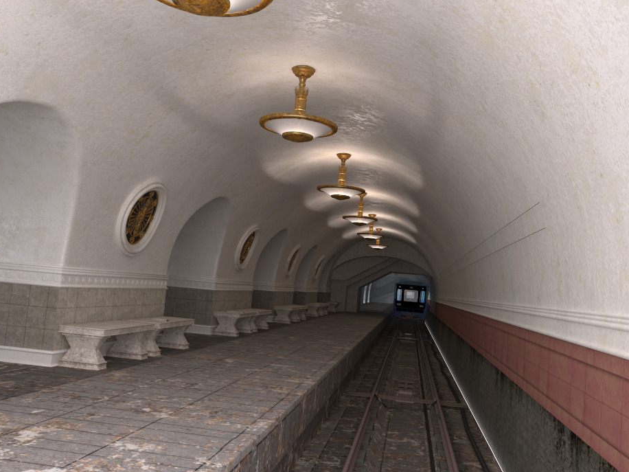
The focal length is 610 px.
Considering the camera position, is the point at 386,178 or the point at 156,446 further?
the point at 386,178

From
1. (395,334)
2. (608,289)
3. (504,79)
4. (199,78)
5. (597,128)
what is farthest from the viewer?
(395,334)

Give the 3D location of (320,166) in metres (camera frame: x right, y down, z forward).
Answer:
(0.13, -1.56, 13.66)

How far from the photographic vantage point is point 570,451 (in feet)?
16.6

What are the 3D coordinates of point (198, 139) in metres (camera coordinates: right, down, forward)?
(-1.75, -1.47, 9.25)

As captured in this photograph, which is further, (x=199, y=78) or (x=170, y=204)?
(x=170, y=204)

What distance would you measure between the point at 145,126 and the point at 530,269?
504 cm

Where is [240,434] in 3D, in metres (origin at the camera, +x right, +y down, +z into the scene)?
(-0.60, 1.61, 4.95)

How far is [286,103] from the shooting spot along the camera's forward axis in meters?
9.21

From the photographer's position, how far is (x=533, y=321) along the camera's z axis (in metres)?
6.38

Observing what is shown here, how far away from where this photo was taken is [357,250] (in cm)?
3168

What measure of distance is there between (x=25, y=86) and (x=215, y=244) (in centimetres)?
788

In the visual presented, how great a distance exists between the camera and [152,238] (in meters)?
9.94

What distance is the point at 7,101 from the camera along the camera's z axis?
5.73 meters

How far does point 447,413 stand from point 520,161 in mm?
7547

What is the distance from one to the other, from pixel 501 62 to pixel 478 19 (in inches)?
16.1

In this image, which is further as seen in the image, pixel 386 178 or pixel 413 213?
pixel 413 213

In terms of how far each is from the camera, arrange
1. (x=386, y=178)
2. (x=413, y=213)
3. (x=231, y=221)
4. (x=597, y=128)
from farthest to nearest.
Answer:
(x=413, y=213) > (x=386, y=178) > (x=231, y=221) > (x=597, y=128)

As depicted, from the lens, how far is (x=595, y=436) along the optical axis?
4.14 m

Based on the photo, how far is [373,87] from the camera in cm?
793

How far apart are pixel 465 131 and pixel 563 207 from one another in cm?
237

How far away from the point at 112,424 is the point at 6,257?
3.78 meters

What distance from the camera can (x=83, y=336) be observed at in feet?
24.8
